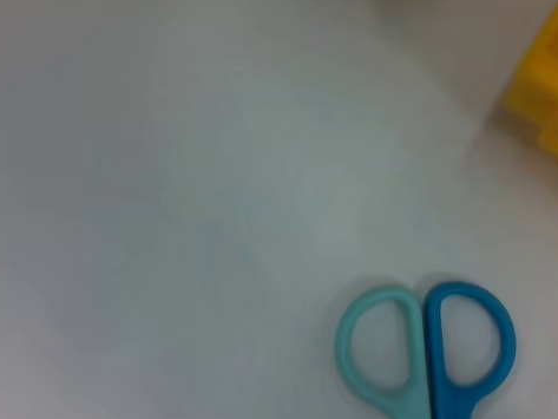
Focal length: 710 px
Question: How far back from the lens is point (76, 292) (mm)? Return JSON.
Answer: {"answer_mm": 217}

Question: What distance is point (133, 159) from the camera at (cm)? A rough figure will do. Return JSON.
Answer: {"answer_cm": 22}

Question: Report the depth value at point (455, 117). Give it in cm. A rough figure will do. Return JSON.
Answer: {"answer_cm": 22}

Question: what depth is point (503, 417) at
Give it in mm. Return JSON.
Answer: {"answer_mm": 204}

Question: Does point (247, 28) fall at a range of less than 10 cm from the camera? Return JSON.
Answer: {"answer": false}

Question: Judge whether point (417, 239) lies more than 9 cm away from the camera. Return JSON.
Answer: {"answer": true}

